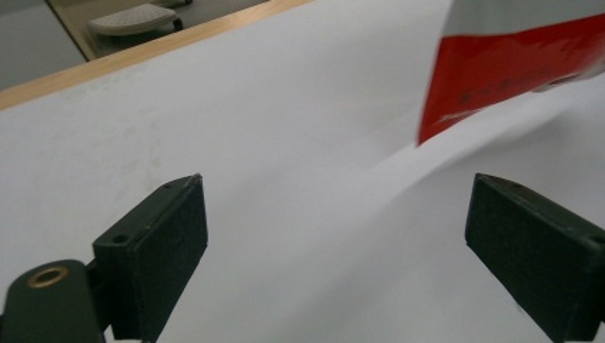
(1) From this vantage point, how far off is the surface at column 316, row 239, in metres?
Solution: 0.191 m.
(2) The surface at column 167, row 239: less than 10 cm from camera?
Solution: Yes.
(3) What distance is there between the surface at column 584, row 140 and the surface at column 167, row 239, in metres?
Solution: 0.287 m.
